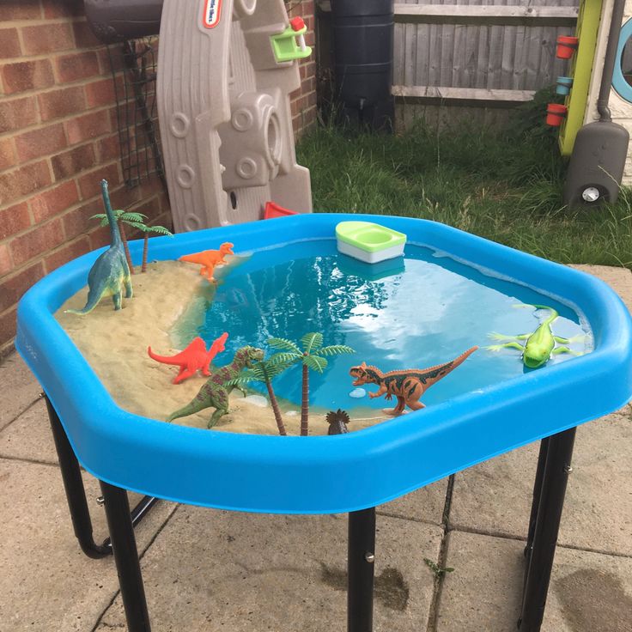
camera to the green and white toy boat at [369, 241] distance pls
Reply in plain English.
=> The green and white toy boat at [369, 241] has a depth from the camera of 2.15 metres.
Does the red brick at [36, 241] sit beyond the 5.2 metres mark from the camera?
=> No
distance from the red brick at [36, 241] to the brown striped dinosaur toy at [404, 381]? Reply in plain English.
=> The actual distance between the red brick at [36, 241] and the brown striped dinosaur toy at [404, 381] is close to 1.34 metres.
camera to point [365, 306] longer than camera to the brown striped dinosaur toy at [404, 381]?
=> Yes
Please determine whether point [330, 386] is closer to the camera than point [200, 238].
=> Yes
